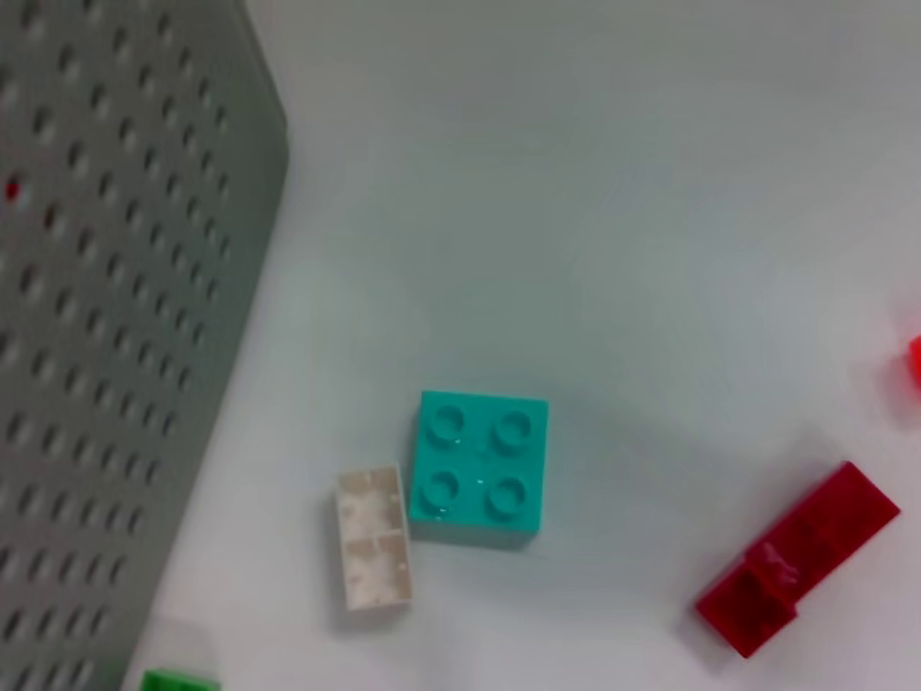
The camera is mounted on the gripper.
Input: how long is the small cream-white block at pixel (376, 540)
Give it in cm. Roughly is fine. Answer in JSON.
Output: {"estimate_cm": 3}
Input: how big is the dark red long block at pixel (795, 559) lengthwise
Give it in cm. Roughly is fine. Answer in JSON.
Output: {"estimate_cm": 5}
Input: From this photo, how wide is the turquoise four-stud plastic block at pixel (478, 464) (cm)? Roughly is fine. Answer in JSON.
Output: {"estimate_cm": 3}
Input: How far does the camera sit from the dark red long block at pixel (795, 559) (cm)? Roughly is fine. Answer in JSON.
Output: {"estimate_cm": 20}
